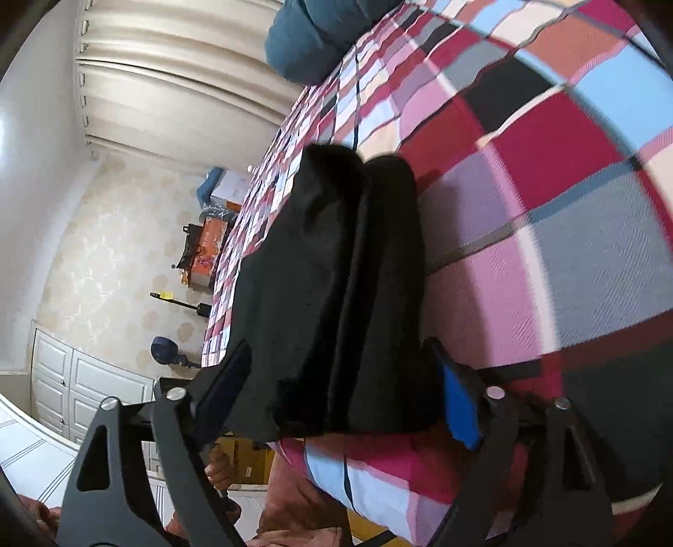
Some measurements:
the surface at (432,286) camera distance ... 13.4 centimeters
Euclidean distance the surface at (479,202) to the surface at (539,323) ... 7.0 centimeters
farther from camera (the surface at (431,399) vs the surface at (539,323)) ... the surface at (431,399)
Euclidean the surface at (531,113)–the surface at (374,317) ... 14.2 centimeters
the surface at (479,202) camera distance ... 11.9 centimeters
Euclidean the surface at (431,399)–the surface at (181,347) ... 234.1 centimeters
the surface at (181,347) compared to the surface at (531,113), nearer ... the surface at (531,113)
